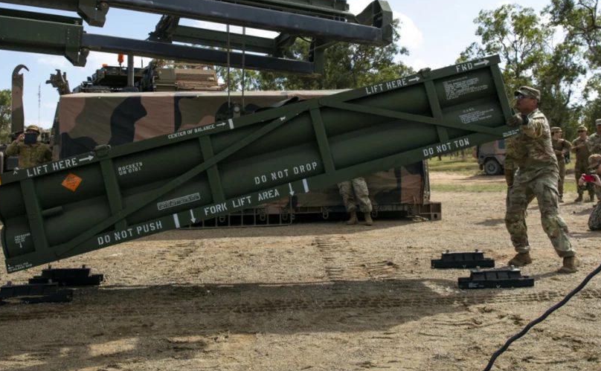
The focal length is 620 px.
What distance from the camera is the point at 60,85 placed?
12248 millimetres

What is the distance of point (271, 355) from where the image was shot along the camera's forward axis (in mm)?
4255

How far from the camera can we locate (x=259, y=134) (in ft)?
18.6

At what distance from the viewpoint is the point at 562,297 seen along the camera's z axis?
557 cm

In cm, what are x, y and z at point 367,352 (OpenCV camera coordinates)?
(47, 115, 426)

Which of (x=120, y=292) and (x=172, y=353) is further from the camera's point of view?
(x=120, y=292)

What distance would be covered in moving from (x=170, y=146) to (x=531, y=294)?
3607 millimetres

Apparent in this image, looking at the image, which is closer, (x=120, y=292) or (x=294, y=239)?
(x=120, y=292)

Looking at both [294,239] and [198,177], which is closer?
[198,177]

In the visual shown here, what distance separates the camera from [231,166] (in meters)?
5.78

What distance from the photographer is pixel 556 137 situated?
41.9 ft

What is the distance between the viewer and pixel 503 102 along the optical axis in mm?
6059

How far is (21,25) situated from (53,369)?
148 inches

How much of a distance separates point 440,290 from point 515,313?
1033 mm

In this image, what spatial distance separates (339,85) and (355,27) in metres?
30.1

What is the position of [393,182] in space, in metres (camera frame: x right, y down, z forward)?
(1.79, -0.06, 11.95)

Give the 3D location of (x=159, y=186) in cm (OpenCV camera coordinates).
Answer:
(-129, 1, 571)

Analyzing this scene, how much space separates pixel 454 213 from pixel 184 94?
6.17 meters

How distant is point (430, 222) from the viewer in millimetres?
11701

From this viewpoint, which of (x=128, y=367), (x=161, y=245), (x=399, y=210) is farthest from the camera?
(x=399, y=210)

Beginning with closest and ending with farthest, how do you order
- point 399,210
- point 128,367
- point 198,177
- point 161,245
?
point 128,367 < point 198,177 < point 161,245 < point 399,210

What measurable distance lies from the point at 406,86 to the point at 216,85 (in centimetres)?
826

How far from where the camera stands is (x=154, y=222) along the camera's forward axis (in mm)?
5604
